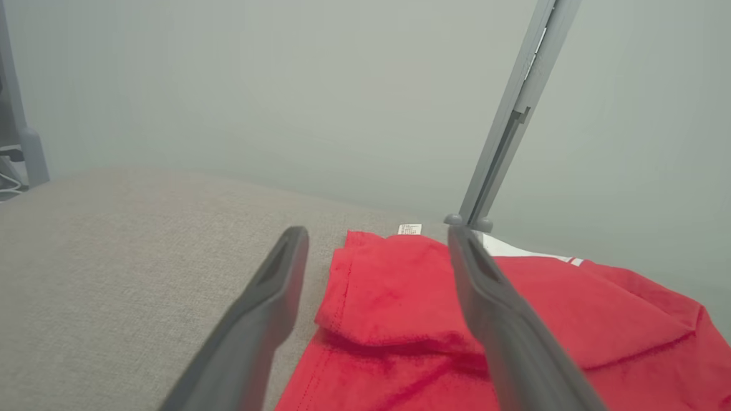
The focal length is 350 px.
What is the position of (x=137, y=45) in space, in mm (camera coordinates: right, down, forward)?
(-436, -306, 683)

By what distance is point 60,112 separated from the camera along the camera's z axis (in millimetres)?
756

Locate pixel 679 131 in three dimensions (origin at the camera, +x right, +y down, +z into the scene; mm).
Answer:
(654, -156, 683)

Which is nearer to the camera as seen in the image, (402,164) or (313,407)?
(313,407)

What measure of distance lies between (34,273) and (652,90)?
95.0 cm

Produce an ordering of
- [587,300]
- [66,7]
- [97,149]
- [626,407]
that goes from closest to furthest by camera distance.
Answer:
1. [626,407]
2. [587,300]
3. [66,7]
4. [97,149]

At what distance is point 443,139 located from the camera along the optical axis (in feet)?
2.399

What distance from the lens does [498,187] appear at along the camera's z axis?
0.781 m

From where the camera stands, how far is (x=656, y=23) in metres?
0.604

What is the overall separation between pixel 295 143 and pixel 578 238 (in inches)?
27.57

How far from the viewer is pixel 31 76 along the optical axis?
0.722 metres

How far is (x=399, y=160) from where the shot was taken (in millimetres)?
757

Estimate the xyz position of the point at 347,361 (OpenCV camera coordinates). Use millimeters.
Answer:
(-12, 108, 241)

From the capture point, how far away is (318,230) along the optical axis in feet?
1.294

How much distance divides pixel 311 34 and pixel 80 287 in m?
0.554

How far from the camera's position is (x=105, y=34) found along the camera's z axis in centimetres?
67.6

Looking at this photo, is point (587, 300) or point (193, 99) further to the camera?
point (193, 99)

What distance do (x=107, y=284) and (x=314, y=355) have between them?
0.561 feet

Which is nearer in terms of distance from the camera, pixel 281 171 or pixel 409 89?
pixel 409 89

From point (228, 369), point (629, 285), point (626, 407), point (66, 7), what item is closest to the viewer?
point (228, 369)

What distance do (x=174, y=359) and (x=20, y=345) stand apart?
95mm

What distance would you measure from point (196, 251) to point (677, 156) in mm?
921

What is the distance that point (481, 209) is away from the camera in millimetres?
807
